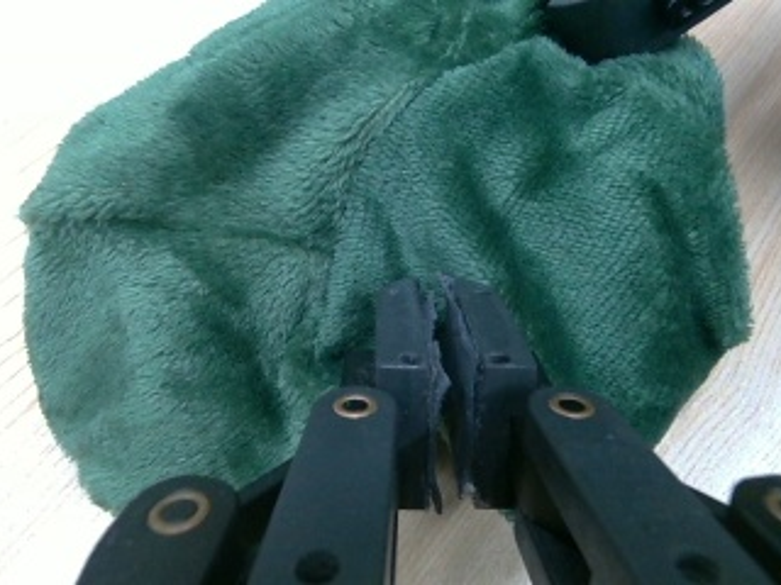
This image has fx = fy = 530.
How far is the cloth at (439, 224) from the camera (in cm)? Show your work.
Physical size ~ 14.8 cm
Opposite edges: (25, 278), (732, 186)
Size in pixels = sqrt((732 - 25)**2 + (278 - 186)**2) = 713 px
Depth = focal length * physical size / size in pixels = 530 * 14.8 / 713 = 11.0 cm
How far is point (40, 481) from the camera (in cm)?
12.9
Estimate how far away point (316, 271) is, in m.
0.11
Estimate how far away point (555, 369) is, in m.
0.10
